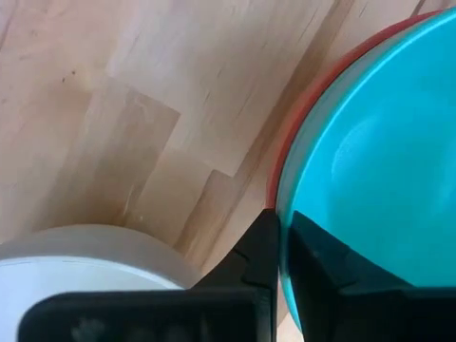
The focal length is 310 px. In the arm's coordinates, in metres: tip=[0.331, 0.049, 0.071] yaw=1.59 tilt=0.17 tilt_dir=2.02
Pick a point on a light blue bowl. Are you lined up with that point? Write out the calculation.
Light blue bowl: pixel (424, 174)
Where the gripper would land: (255, 161)
Gap right in the image: about 0.071 m
Gap up in the image: about 0.006 m, ignoring height (the point only appears below the landing spot because of the viewpoint)
Image right, in the arm's axes = (cos(yaw), sin(yaw)) = (cos(1.59), sin(1.59)) = (-0.019, 1.000)
Image up, in the arm's axes = (-sin(yaw), cos(yaw)) = (-1.000, -0.019)
Move = gap right * image right + gap up * image up = 0.071 * (-0.019, 1.000) + 0.006 * (-1.000, -0.019) = (-0.007, 0.071) m
Goal = tip + move = (0.331, 0.049) + (-0.007, 0.071) = (0.324, 0.120) m
Length of the move = sqrt((-0.007)^2 + 0.071^2) = 0.071 m
Lined up (within 0.02 m)? 0.071 >= 0.02, so no
